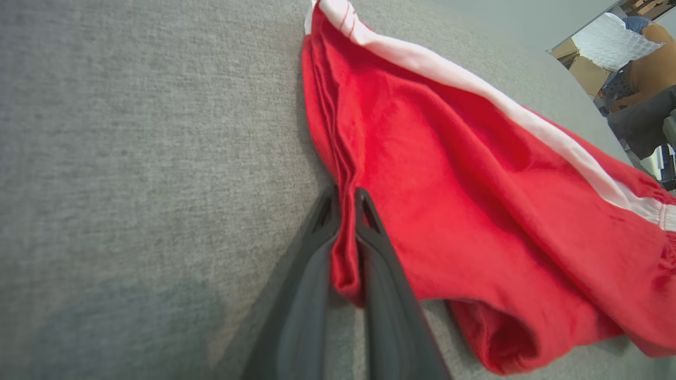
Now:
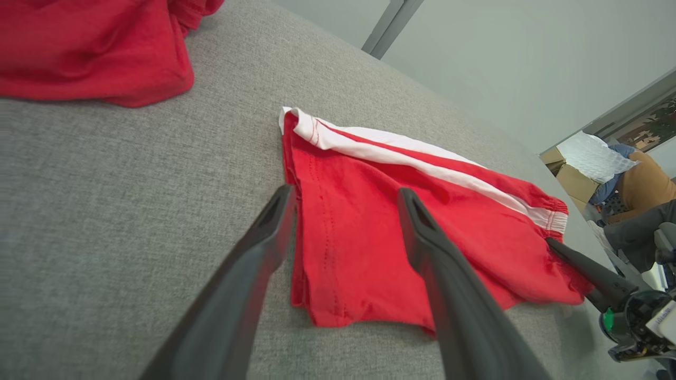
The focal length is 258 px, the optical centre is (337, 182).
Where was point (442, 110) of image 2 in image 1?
[457, 50]
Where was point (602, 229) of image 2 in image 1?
[606, 119]
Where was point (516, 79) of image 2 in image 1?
out of view
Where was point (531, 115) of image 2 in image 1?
[549, 0]
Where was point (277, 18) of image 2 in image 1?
out of view
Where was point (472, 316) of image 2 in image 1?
on the gripper
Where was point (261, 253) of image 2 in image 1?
on the gripper
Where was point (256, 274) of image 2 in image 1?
on the gripper
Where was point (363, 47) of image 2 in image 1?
out of view
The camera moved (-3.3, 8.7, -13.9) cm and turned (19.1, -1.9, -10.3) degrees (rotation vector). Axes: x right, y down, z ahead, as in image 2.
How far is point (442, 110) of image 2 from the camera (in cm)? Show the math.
Same point in image 1: (457, 50)
Lens distortion: small
Without the rotation = (457, 50) rotated by (-19.1, 1.9, 10.3) degrees = (469, 166)
Disparity in y = 166 - 110 = 56 px
Pixels from centre = 166 - 182 = -16 px
Depth = (focal length * move down - pixels from centre * move ahead) / disparity = (258 * 8.7 - (-16) * (-13.9)) / 56 = (2244.6 - 222.4) / 56 = 2022.2 / 56 = 36.1 cm
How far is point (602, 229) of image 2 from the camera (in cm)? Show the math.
Same point in image 1: (606, 119)
Lens distortion: too large to triangulate
Depth by eye: about 135.2 cm
